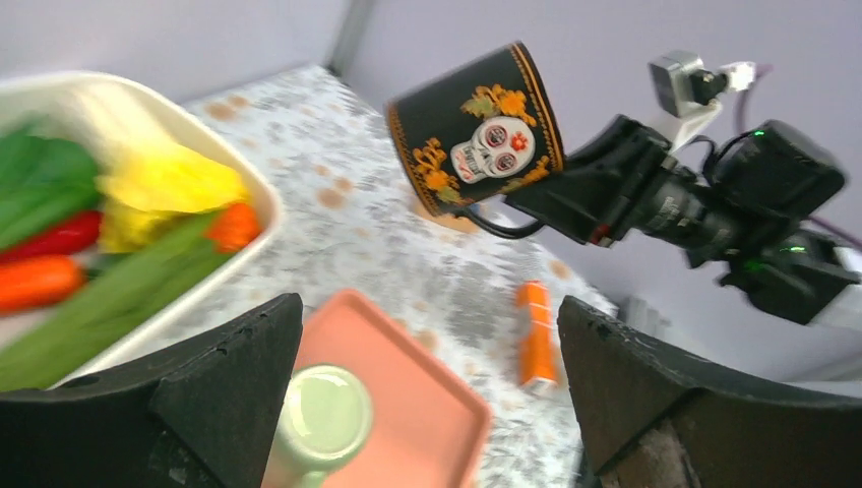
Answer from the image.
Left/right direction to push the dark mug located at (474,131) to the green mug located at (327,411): left.
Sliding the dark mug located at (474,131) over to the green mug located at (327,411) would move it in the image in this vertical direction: down.
